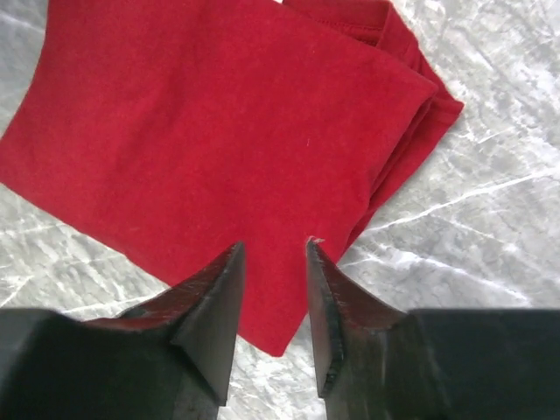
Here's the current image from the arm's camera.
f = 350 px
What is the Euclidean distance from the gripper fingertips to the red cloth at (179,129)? 13.5 cm
